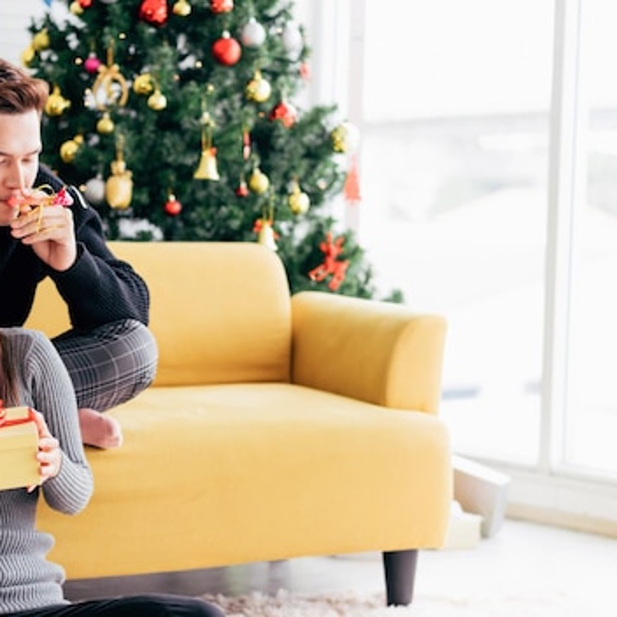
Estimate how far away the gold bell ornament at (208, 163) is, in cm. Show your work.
Edge pixels: (209, 147), (209, 180)
Actual size ≈ 9.2 cm
Size in the image = 180 − 147 = 33 px
Focal length ≈ 1290 px
Distance = focal length × actual size / size in the image = 1290 × 9.2 / 33 = 359.6 cm
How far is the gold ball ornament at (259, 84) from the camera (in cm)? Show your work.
Edge pixels: (258, 70), (258, 102)
Actual size ≈ 9.2 cm
Size in the image = 102 − 70 = 32 px
Distance = focal length × actual size / size in the image = 1290 × 9.2 / 32 = 370.9 cm
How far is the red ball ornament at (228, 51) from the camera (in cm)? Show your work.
Edge pixels: (215, 40), (238, 61)
Actual size ≈ 8.7 cm
Size in the image = √((238 − 215)² + (61 − 40)²) = 31 px
Distance = focal length × actual size / size in the image = 1290 × 8.7 / 31 = 362.0 cm
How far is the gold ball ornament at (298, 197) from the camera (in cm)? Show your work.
Edge pixels: (296, 180), (296, 214)
Actual size ≈ 10.0 cm
Size in the image = 214 − 180 = 34 px
Distance = focal length × actual size / size in the image = 1290 × 10.0 / 34 = 379.4 cm
